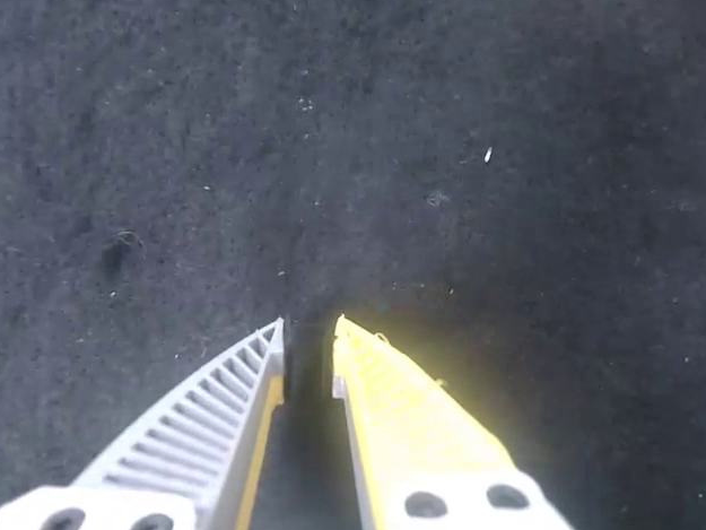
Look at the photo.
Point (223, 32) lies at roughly fourteen centimetres from the camera.
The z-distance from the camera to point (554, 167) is fourteen centimetres.
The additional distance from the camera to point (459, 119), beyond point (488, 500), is six centimetres.
